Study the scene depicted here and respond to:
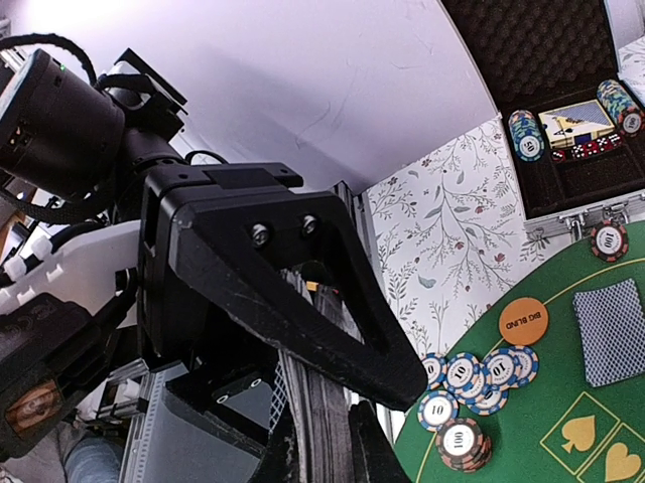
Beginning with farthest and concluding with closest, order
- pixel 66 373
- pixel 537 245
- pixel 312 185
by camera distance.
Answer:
pixel 312 185 → pixel 537 245 → pixel 66 373

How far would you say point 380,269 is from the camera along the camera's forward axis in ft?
1.466

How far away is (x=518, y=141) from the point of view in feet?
1.220

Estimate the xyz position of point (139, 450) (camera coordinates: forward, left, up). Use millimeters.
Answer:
(521, 364, -414)

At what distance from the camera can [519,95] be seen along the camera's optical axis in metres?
0.401

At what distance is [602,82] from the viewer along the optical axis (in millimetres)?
318

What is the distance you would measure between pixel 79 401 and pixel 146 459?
1.933 ft

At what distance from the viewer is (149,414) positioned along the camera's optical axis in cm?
57.4

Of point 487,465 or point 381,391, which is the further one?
point 487,465

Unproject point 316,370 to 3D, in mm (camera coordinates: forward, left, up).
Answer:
(85, 2, -34)

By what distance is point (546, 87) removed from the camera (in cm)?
37.6

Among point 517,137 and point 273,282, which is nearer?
point 273,282

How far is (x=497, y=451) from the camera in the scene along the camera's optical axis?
222mm

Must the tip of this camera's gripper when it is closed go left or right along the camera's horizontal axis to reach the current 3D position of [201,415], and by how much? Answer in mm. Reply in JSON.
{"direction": "left", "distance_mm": 50}

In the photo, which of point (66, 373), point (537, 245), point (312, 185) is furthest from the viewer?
point (312, 185)

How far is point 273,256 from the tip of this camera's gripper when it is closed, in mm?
52

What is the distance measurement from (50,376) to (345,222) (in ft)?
0.363

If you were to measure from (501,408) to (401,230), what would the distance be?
27.6 cm

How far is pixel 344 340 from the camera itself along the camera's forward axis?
0.290ft

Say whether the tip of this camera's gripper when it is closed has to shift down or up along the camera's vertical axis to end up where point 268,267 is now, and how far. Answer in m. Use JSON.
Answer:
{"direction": "up", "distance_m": 0.045}

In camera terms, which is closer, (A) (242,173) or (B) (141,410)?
(A) (242,173)

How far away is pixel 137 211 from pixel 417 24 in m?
0.505

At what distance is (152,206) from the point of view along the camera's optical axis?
0.326ft

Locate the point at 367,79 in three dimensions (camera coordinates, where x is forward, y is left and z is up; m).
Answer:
(0.518, -0.070, 0.262)

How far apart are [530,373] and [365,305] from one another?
0.233 meters

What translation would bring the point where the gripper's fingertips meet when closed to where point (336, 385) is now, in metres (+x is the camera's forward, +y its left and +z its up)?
(-0.008, -0.002, 0.014)
